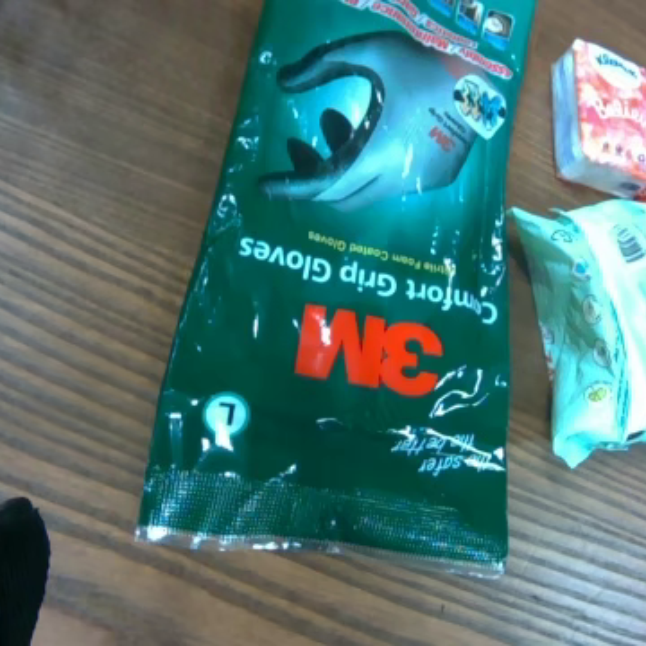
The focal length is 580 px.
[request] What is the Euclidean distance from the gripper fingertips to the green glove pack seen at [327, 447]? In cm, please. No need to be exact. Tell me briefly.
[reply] approx 12 cm
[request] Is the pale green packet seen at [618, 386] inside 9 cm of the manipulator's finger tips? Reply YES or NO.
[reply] NO
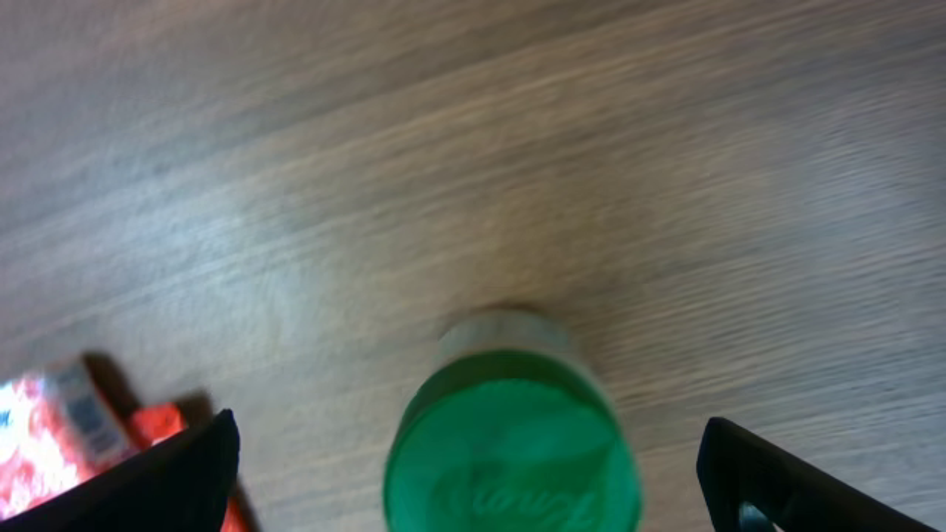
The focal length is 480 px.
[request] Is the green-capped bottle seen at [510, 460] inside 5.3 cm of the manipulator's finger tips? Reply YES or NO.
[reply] YES
